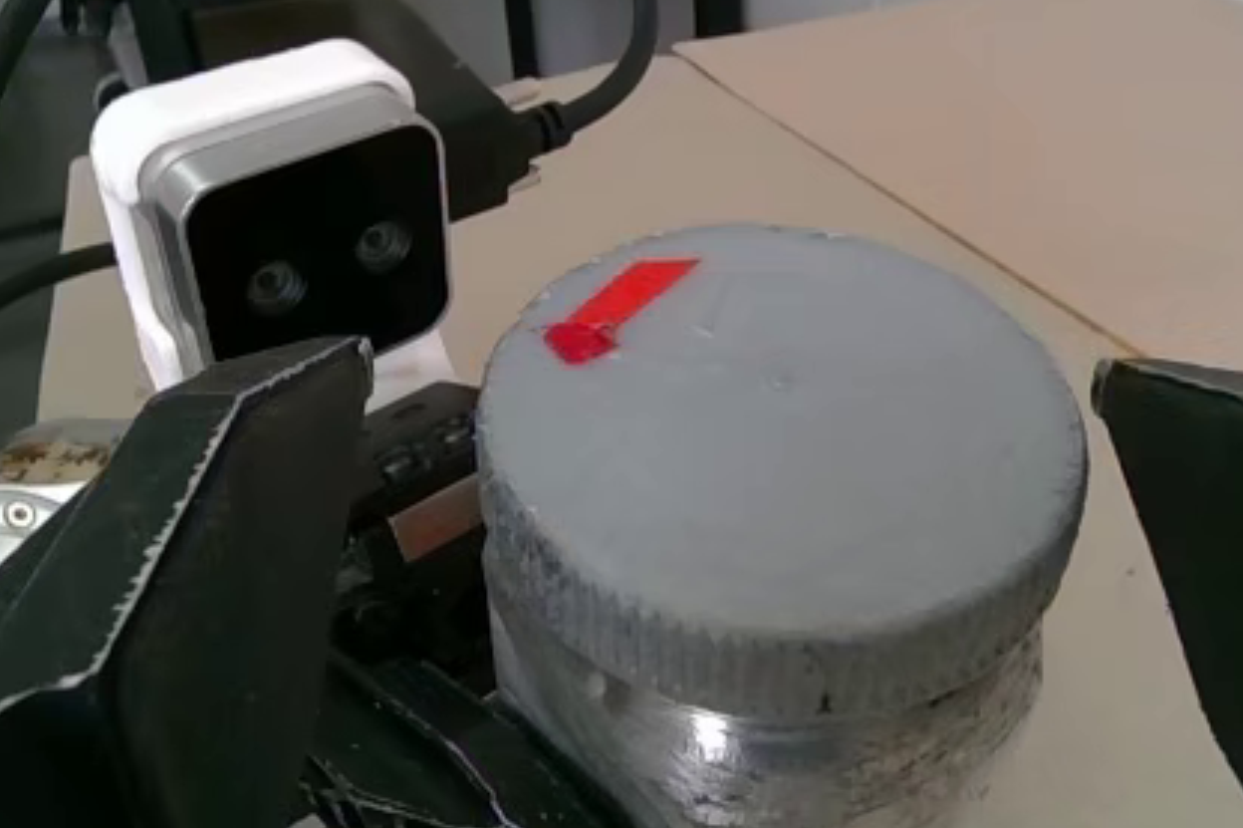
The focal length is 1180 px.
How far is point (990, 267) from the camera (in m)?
0.512
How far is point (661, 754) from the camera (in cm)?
9.4
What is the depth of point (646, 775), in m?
0.098
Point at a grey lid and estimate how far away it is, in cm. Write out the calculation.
Position in the image: (796, 506)
Edge pixels: (485, 472), (1083, 472)
Size in the image = 1083 − 485 = 598 px
Physical size ≈ 4.7 cm
Depth = focal length × physical size / size in the image = 1180 × 4.7 / 598 = 9.3 cm
